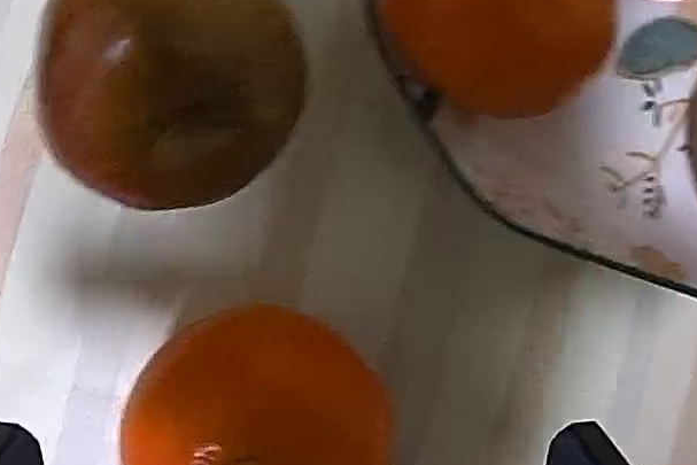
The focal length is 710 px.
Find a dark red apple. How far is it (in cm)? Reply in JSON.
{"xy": [169, 71], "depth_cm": 14.0}
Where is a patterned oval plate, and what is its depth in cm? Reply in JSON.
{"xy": [655, 190], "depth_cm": 19.2}
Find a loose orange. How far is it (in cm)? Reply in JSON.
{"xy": [255, 439], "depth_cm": 14.2}
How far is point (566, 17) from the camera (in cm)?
14.4
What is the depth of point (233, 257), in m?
0.194
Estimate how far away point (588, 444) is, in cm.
9.5
